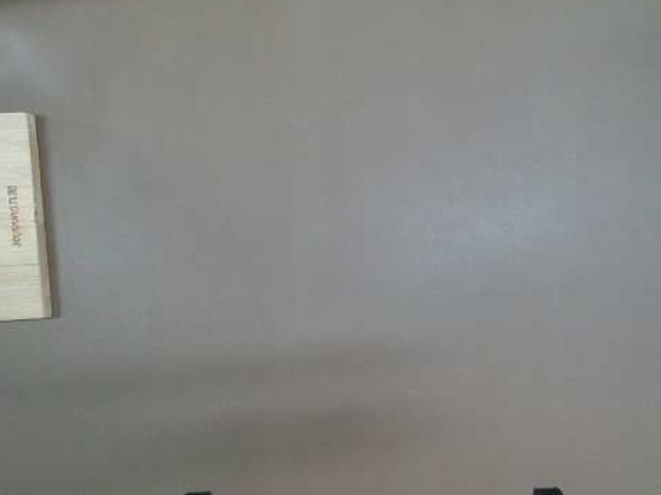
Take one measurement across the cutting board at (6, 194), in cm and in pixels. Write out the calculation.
Physical size ~ 24.0 cm
Edges: (6, 113), (6, 320)
Size in the image = 320 - 113 = 207 px
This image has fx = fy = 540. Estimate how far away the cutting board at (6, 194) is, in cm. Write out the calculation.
Depth = focal length * physical size / size in the image = 540 * 24.0 / 207 = 62.6 cm
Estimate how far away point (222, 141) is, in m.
0.632
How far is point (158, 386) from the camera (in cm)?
64.7
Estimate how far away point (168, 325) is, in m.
0.644
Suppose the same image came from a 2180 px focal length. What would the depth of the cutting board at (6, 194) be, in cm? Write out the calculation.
Depth = focal length * physical size / size in the image = 2180 * 24.0 / 207 = 252.8 cm
